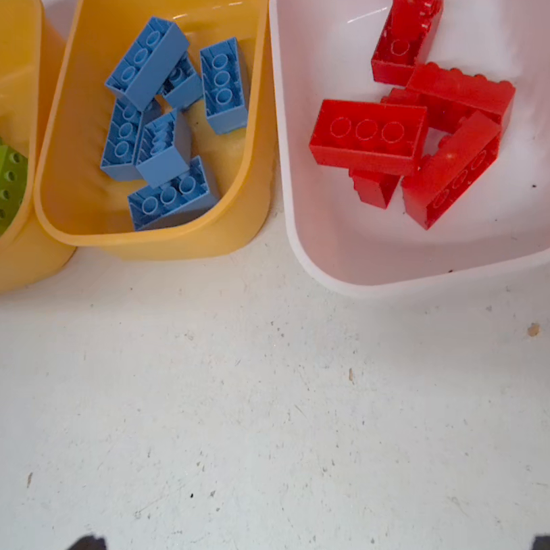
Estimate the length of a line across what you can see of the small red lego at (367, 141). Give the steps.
Real size ≈ 3.8 cm
Opposite edges: (364, 170), (373, 103)
Apparent size = sqrt((373 - 364)^2 + (170 - 103)^2) = 68 px
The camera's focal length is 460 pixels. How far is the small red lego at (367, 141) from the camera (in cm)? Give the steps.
Depth = focal length * real size / apparent size = 460 * 3.8 / 68 = 25.7 cm
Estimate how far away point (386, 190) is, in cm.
29.3
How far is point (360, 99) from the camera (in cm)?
33.4
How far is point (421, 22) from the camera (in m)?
0.30
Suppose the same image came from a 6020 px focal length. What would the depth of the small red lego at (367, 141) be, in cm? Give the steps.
Depth = focal length * real size / apparent size = 6020 * 3.8 / 68 = 336.4 cm
